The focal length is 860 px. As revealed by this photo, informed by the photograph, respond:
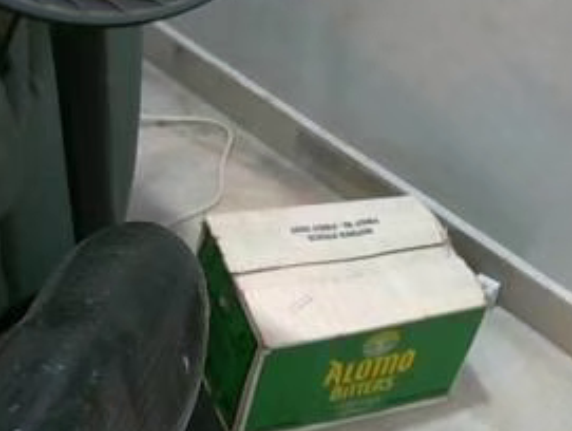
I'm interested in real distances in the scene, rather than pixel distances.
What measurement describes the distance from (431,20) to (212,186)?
0.409 meters

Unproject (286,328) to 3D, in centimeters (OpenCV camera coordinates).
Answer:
(0.2, 11.1, 84.6)

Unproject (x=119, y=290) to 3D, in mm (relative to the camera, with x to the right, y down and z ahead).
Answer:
(-15, 7, 83)

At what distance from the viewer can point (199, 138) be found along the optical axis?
4.371ft

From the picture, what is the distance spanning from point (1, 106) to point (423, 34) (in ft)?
1.702

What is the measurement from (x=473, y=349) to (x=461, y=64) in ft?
1.181

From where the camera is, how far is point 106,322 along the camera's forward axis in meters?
0.078

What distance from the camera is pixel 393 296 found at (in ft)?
2.942

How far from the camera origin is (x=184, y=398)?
0.096 metres

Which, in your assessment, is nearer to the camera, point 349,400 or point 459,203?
point 349,400

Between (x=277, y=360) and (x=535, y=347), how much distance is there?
408 mm

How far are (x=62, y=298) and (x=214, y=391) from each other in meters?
0.890

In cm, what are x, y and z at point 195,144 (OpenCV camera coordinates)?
(-13.1, -10.4, 131.8)

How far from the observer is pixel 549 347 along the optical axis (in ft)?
3.562

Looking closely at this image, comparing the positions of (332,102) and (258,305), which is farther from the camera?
(332,102)

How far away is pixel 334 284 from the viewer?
89.6 centimetres

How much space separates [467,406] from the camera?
1006 millimetres

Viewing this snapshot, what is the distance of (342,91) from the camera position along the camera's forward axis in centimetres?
119.1

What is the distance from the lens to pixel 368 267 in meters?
0.922
